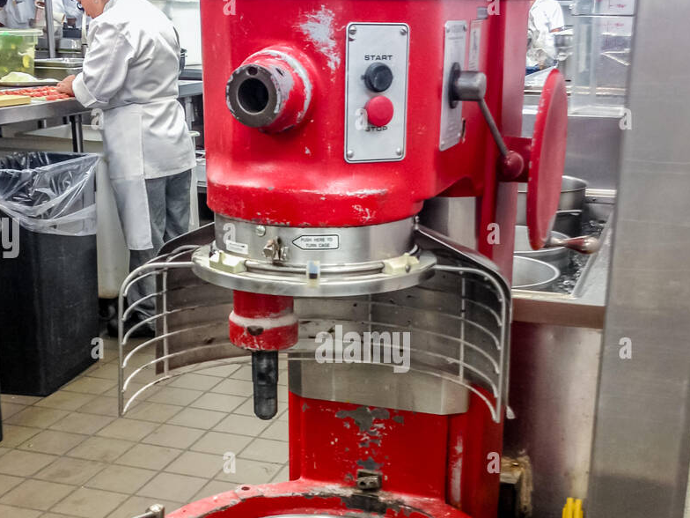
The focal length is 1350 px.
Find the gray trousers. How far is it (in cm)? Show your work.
Location: (162, 233)
Edges: (134, 323), (184, 170)
Apparent size = sqrt((184 - 134)^2 + (323 - 170)^2) = 161 px
Actual size ≈ 49.3 cm
Depth = focal length * actual size / apparent size = 1350 * 49.3 / 161 = 413.4 cm
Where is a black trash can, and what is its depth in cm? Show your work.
Location: (37, 262)
Edges: (25, 151), (52, 392)
Apparent size = sqrt((52 - 25)^2 + (392 - 151)^2) = 243 px
Actual size ≈ 65.0 cm
Depth = focal length * actual size / apparent size = 1350 * 65.0 / 243 = 361.1 cm
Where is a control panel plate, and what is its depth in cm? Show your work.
Location: (360, 94)
Edges: (373, 160), (377, 25)
Apparent size = sqrt((377 - 373)^2 + (160 - 25)^2) = 135 px
Actual size ≈ 17.4 cm
Depth = focal length * actual size / apparent size = 1350 * 17.4 / 135 = 174.0 cm
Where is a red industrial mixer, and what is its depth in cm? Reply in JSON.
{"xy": [379, 394], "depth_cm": 212.6}
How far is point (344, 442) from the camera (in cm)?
219.7
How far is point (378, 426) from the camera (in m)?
2.170
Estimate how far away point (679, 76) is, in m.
1.640
